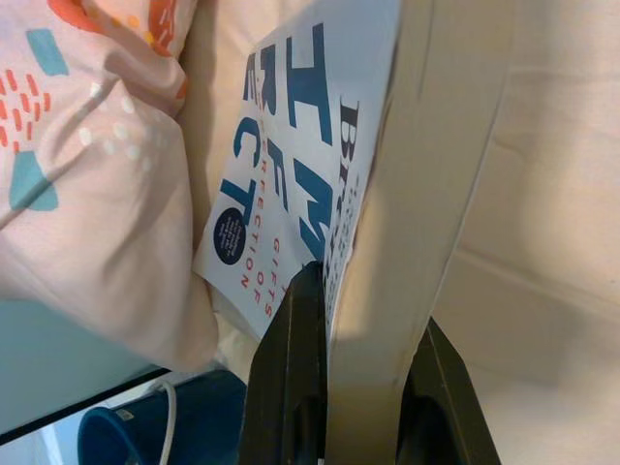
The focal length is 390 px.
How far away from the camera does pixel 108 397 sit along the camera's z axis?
85.9cm

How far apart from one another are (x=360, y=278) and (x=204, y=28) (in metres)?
0.29

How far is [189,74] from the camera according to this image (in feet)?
1.01

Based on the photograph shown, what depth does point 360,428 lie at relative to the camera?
6.7cm

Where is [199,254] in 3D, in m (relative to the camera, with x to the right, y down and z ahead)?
(-0.077, 0.020, 0.276)

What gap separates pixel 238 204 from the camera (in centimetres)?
21.3

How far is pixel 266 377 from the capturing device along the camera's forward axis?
0.06 meters

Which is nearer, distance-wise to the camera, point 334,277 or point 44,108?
point 334,277

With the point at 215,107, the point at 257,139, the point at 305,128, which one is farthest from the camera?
the point at 215,107

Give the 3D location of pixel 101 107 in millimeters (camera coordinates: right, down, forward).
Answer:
(-120, -69, 226)

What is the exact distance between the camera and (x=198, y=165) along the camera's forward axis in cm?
30.3

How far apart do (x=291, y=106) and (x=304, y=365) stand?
0.276 ft

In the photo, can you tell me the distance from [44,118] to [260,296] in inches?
6.46

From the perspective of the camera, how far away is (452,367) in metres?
0.07

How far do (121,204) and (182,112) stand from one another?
4.48 inches

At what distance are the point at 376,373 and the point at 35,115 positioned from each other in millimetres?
241

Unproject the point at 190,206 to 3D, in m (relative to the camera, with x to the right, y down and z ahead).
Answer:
(-0.082, -0.014, 0.272)

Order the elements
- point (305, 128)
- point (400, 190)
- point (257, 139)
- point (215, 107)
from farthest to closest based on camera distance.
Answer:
point (215, 107) → point (257, 139) → point (305, 128) → point (400, 190)

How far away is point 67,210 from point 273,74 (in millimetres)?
158

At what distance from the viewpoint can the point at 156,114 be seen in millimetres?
246

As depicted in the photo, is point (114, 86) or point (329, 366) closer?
point (329, 366)

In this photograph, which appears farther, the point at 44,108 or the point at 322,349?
the point at 44,108

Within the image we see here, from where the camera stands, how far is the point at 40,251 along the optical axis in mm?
229
